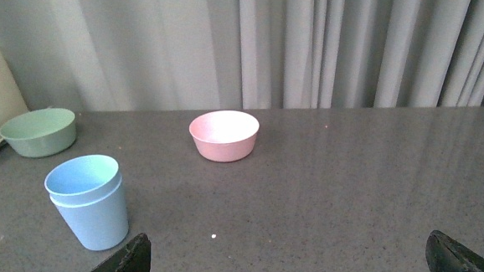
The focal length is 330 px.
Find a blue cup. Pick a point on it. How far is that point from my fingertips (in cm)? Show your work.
Where the fingertips would meet: at (286, 241), depth: about 10.0 cm
Blue cup: at (95, 208), depth: about 36.4 cm
Ahead = object depth - fingertip depth = 36.4 - 10.0 = 26.4 cm
Right of the fingertips: about -18.9 cm
Down from the fingertips: about 2.4 cm
Total distance = sqrt(ahead^2 + right^2 + down^2) = sqrt(26.4^2 + (-18.9)^2 + 2.4^2) = 32.6 cm
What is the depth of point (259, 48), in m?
0.665
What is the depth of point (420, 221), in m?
0.444
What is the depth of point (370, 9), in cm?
64.0
